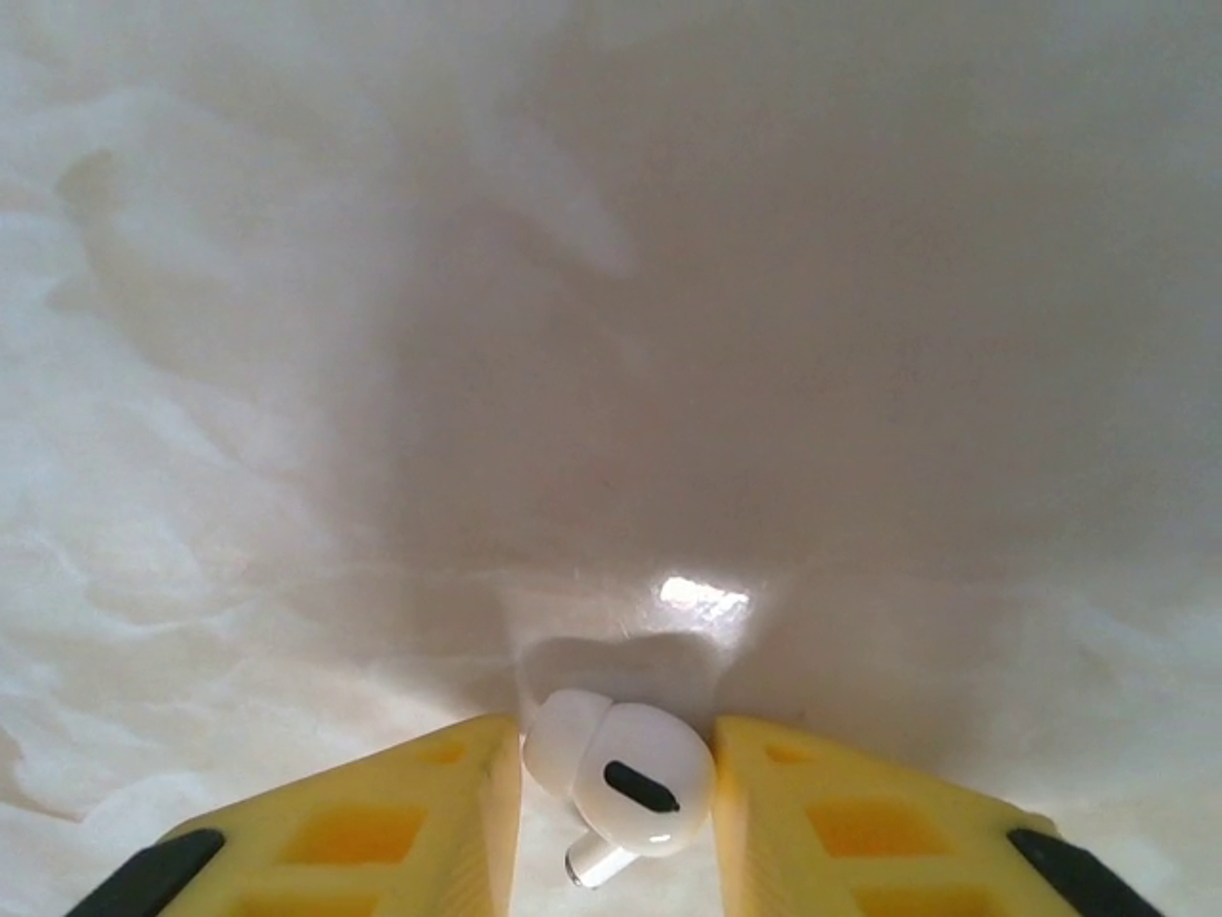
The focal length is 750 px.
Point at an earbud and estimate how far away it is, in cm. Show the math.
Pixel: (634, 768)
Opposite edges: (591, 693), (656, 856)
Size in the image = sqrt((656 - 591)^2 + (856 - 693)^2) = 175 px
Actual size ≈ 2.0 cm
Depth = focal length * actual size / size in the image = 750 * 2.0 / 175 = 8.6 cm
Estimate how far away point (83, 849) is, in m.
0.132
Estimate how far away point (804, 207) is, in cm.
6.3
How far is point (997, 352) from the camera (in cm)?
6.6
